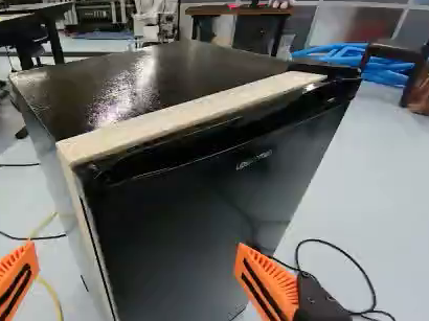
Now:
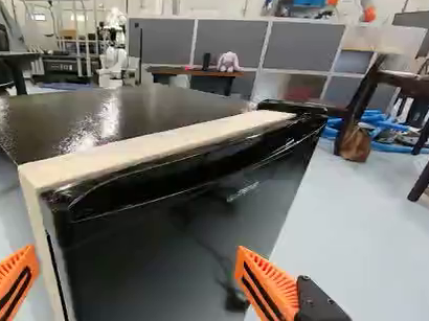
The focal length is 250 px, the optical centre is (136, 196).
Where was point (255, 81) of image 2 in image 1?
[314, 17]
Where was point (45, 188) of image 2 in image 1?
[77, 162]
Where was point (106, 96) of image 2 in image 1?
[136, 60]
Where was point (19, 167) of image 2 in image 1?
[55, 143]
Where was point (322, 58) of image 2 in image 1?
out of view
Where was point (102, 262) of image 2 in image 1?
[126, 219]
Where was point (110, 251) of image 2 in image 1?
[133, 210]
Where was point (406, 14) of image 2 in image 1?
out of view
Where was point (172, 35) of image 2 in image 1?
out of view
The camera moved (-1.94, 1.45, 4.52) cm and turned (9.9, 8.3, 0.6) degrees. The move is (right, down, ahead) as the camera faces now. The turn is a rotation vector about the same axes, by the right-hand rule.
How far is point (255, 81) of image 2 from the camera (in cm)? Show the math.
Match in image 1: (314, 17)
Lens distortion: too large to triangulate
Depth by eye ≈ 325.0 cm
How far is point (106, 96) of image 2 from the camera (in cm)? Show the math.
Match in image 1: (136, 60)
Lens distortion: small
Corrected for the turn = (136, 60) rotated by (-9.9, -8.3, -0.6) degrees = (100, 111)
Parallax in y = 111 - 96 = 15 px
Pixels from centre = 111 - 196 = -85 px
Depth = (focal length · move down - pixels from centre · move ahead) / parallax = (250 · 1.45 - (-85) · 4.52) / 15 = (362.5 - (-384.2)) / 15 = 746.7 / 15 = 49.8 cm
